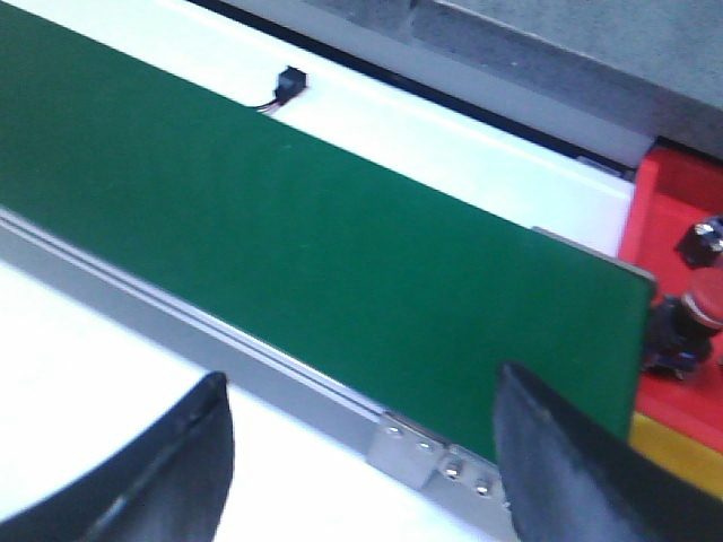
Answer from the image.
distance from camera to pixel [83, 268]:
30.7 cm.
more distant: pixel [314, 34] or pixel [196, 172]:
Pixel [314, 34].
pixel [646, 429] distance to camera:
32.1 cm.
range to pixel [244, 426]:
31.9 cm.
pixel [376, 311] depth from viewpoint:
29.3 cm.
